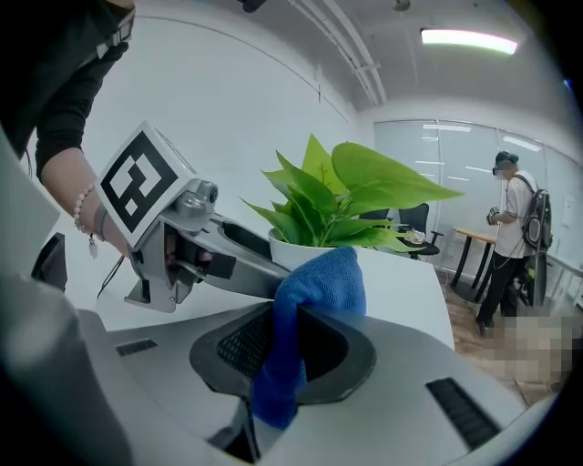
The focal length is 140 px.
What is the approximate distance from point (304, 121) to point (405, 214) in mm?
1840

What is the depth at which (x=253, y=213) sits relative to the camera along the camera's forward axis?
0.896 metres

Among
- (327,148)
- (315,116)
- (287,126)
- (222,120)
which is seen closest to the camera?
(222,120)

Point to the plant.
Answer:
(350, 195)

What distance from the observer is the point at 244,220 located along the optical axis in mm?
855

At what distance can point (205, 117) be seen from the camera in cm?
54.4

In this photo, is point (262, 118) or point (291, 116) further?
point (291, 116)

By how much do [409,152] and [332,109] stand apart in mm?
1413

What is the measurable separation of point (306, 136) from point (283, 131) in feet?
0.935

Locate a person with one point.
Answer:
(510, 227)

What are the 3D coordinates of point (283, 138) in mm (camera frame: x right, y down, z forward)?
(-54, -741, 944)

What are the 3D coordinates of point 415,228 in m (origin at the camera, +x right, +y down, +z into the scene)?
(1.820, -0.076, 1.598)

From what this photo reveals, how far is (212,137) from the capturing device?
608mm

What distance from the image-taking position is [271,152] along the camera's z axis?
899 mm

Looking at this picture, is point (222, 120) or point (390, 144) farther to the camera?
point (390, 144)

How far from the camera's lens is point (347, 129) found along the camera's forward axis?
5.435 feet

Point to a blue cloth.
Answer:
(290,317)

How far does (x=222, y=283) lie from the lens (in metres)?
0.096

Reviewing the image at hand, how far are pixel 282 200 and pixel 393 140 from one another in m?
2.246

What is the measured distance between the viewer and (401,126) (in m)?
1.526
